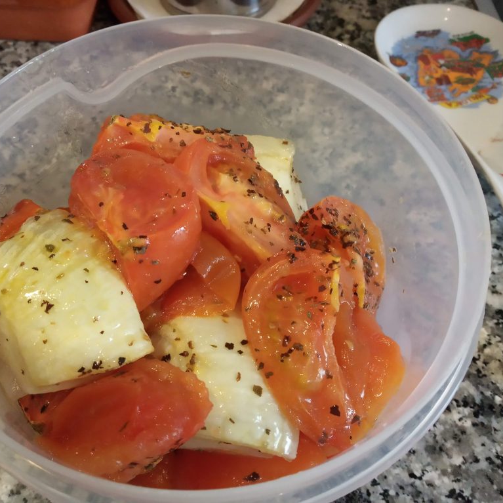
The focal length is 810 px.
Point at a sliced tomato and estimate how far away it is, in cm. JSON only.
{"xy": [300, 343], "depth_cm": 22.2}
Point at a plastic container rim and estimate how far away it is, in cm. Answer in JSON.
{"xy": [176, 494], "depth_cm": 20.2}
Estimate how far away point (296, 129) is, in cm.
30.4
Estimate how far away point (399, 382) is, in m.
0.238
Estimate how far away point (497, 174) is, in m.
0.307
